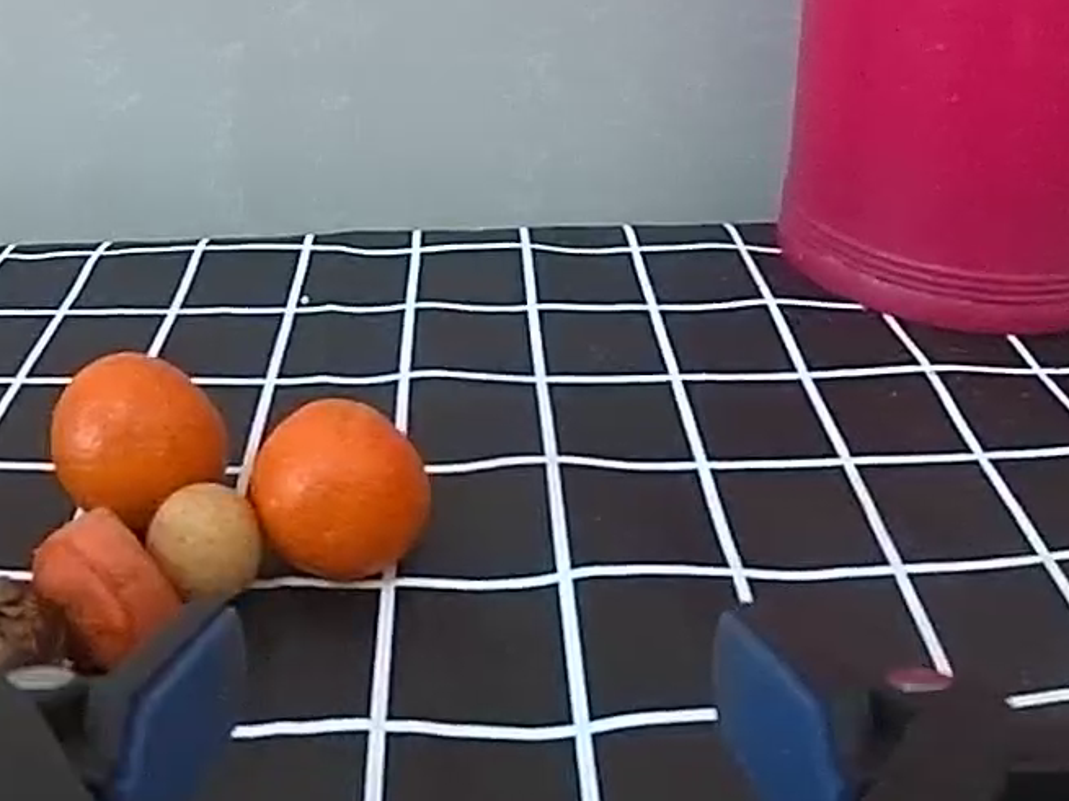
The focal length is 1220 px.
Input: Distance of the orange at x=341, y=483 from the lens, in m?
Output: Along the camera's viewing axis, the orange at x=341, y=483 is 0.255 meters out.
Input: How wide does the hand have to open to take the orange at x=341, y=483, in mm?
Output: The span of the orange at x=341, y=483 from edge to edge is 40 millimeters.
